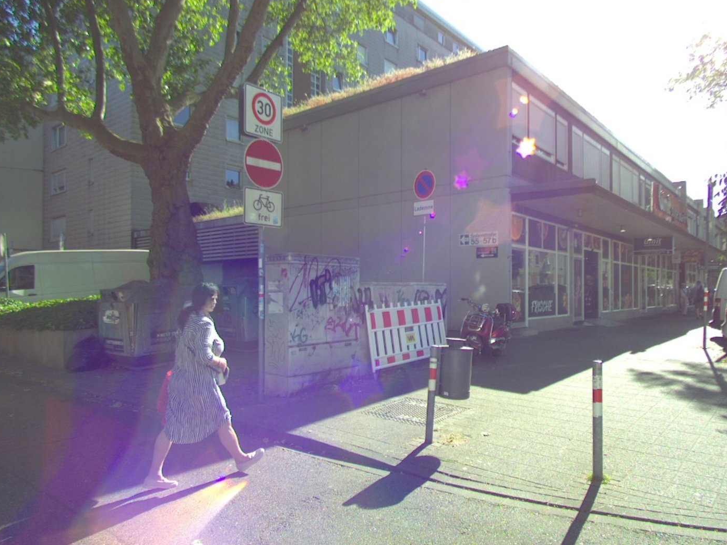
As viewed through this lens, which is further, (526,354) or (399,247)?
(399,247)

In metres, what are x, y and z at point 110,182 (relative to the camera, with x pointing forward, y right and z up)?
(27.55, -13.24, 4.59)

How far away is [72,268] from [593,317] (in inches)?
718

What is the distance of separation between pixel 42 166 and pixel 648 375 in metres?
37.0

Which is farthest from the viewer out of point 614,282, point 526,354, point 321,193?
point 614,282

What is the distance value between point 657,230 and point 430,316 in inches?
563

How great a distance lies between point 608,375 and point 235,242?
15657mm

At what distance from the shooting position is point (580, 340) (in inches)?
486

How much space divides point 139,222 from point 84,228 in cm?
550

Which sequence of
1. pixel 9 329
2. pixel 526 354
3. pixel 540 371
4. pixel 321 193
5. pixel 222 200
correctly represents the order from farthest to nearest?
pixel 222 200, pixel 321 193, pixel 9 329, pixel 526 354, pixel 540 371

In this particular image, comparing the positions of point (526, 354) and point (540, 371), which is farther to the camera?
point (526, 354)

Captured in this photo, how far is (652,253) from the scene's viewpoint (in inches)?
840

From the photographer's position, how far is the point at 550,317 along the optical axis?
15.1 m

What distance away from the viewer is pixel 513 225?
44.2 ft

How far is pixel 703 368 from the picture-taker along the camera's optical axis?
8417 millimetres

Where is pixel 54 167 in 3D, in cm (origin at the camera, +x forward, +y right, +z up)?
(3274, -1919, 634)

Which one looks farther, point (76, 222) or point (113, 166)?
point (76, 222)

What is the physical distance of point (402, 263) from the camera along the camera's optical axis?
1510cm

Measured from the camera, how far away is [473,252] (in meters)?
13.6

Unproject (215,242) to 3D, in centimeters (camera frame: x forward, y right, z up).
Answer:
(2142, -604, 121)

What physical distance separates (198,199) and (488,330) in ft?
76.5

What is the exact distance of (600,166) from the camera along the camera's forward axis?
19.3 meters

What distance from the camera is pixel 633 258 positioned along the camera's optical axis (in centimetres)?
2258
